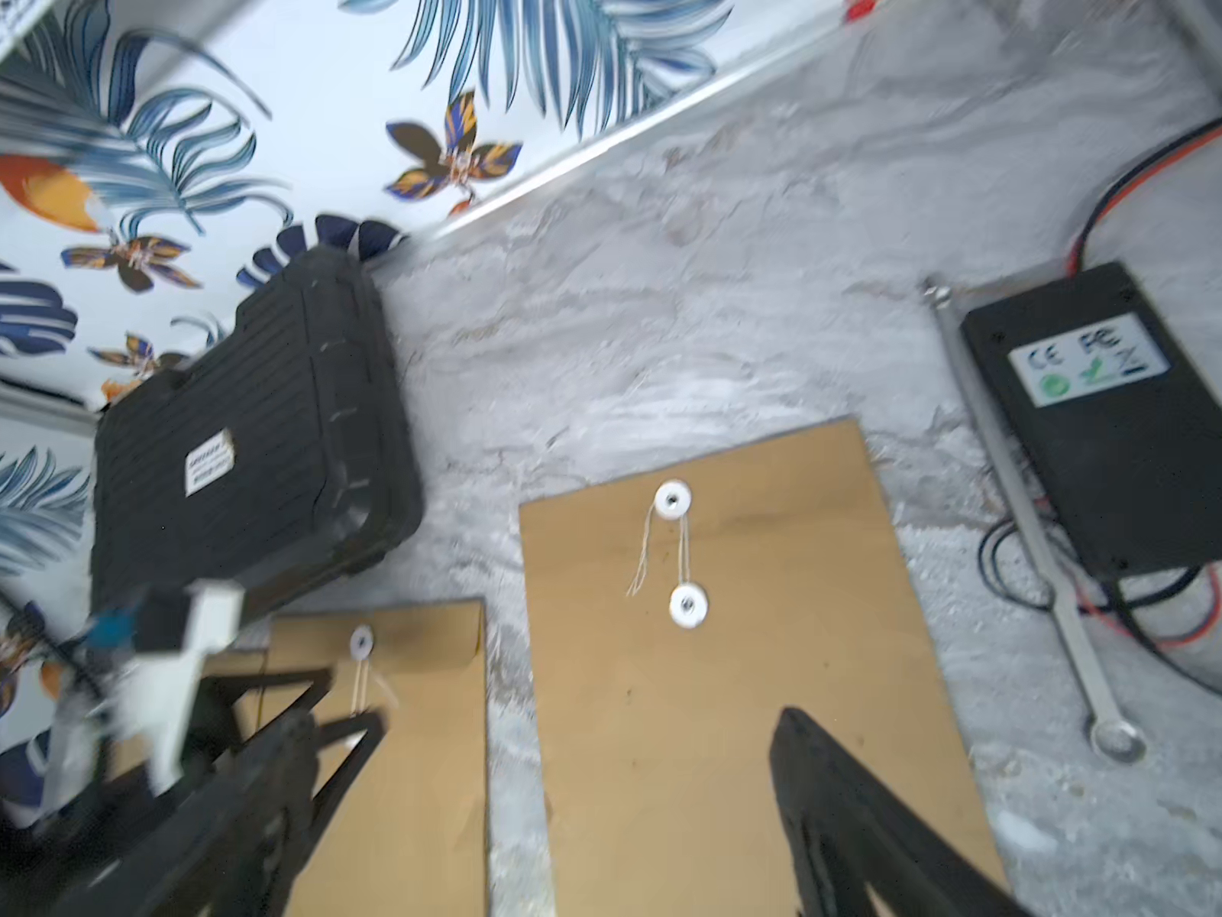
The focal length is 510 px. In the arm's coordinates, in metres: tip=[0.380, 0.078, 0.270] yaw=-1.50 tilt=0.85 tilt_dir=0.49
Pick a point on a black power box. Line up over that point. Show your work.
Black power box: pixel (1152, 450)
Spot straight below the gripper: (722, 654)
Error right in the image ≈ 0.207 m
Error up in the image ≈ 0.093 m
Image right, in the arm's axes = (cos(yaw), sin(yaw)) = (cos(-1.50), sin(-1.50)) = (0.071, -0.997)
Image up, in the arm's axes = (-sin(yaw), cos(yaw)) = (0.997, 0.071)
Move = error right · image right + error up · image up = 0.207 · (0.071, -0.997) + 0.093 · (0.997, 0.071) = (0.107, -0.200) m
Goal = tip + move = (0.380, 0.078) + (0.107, -0.200) = (0.487, -0.122) m
Distance to move = √(0.107² + (-0.200)²) = 0.227 m
Lined up before the move (within 0.02 m)? 0.227 ≥ 0.02, so no
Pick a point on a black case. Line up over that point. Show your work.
Black case: pixel (312, 507)
Spot straight below the gripper: (722, 654)
Error right in the image ≈ -0.287 m
Error up in the image ≈ 0.094 m
Image right, in the arm's axes = (cos(yaw), sin(yaw)) = (cos(-1.50), sin(-1.50)) = (0.071, -0.997)
Image up, in the arm's axes = (-sin(yaw), cos(yaw)) = (0.997, 0.071)
Move = error right · image right + error up · image up = -0.287 · (0.071, -0.997) + 0.094 · (0.997, 0.071) = (0.073, 0.293) m
Goal = tip + move = (0.380, 0.078) + (0.073, 0.293) = (0.453, 0.371) m
Distance to move = √(0.073² + 0.293²) = 0.302 m
Lined up before the move (within 0.02 m)? 0.302 ≥ 0.02, so no
